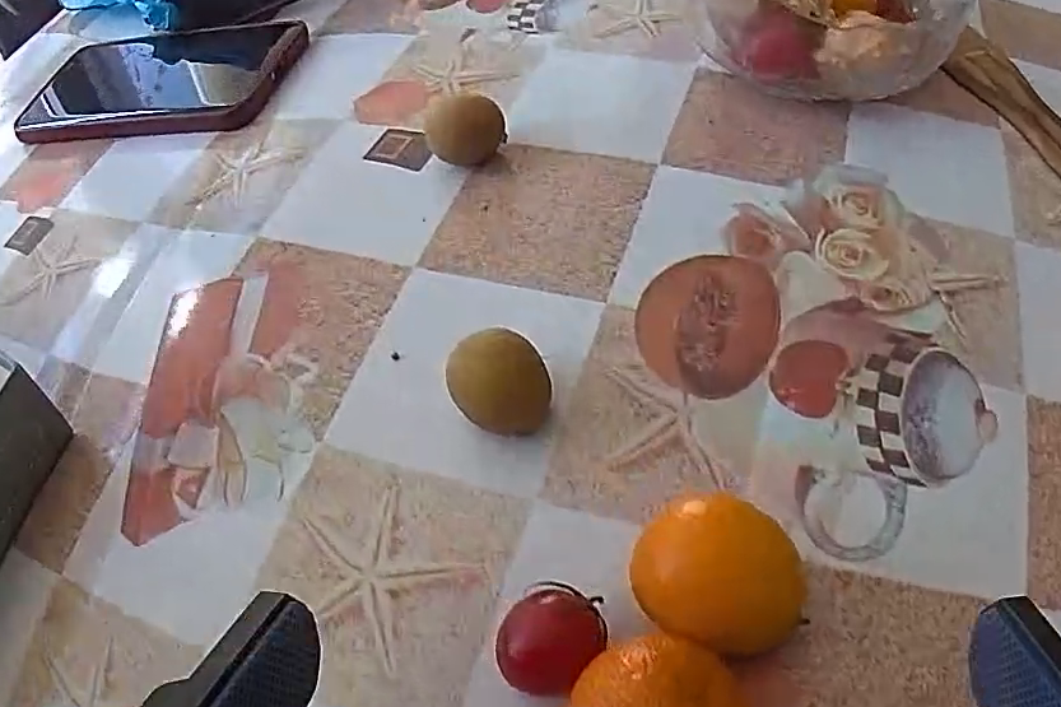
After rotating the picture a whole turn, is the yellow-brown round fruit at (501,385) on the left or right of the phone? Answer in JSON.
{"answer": "right"}
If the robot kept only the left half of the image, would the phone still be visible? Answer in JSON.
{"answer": "yes"}
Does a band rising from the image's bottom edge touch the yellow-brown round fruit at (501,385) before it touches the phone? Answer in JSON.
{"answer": "yes"}
